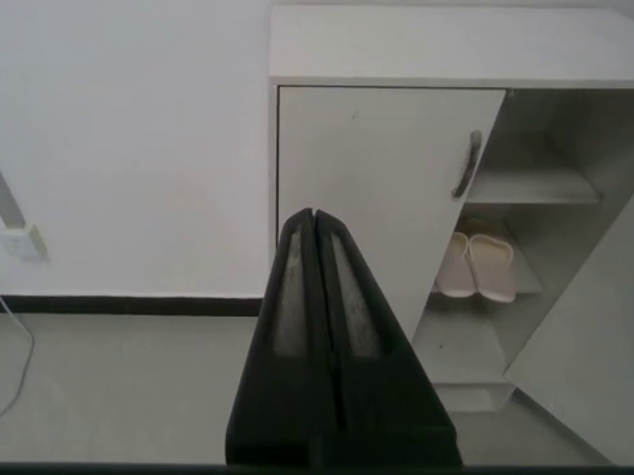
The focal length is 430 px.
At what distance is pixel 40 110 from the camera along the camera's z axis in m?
0.672

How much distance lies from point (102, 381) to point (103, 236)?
32.1cm

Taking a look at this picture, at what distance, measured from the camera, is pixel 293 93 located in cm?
40.9

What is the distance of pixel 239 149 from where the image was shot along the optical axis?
0.751 metres

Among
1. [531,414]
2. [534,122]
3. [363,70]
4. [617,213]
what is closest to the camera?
[363,70]

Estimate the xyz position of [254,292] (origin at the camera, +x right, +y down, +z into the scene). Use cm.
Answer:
(-15.0, 12.8, 100.6)

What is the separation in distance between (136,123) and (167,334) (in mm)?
518

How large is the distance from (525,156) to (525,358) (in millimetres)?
353

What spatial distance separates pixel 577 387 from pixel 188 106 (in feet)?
2.569

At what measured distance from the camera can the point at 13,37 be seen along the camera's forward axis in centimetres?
59.8

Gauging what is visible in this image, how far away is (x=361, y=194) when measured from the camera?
505mm

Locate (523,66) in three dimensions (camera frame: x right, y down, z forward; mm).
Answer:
(203, -170, 451)

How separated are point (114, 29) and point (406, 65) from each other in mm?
438

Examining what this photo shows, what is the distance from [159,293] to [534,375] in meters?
0.784

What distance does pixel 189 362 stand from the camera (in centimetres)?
95.5

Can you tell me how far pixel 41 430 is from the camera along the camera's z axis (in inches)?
32.10

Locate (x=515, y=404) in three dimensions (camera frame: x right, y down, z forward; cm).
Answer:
(42.5, 36.1, 96.8)

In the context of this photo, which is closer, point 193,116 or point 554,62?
point 554,62

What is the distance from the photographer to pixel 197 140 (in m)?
0.732

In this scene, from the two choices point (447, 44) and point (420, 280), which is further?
point (420, 280)

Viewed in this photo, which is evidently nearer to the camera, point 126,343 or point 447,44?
point 447,44

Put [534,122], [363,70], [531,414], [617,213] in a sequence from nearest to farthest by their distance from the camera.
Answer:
[363,70] → [617,213] → [534,122] → [531,414]

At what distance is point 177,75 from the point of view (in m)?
0.658
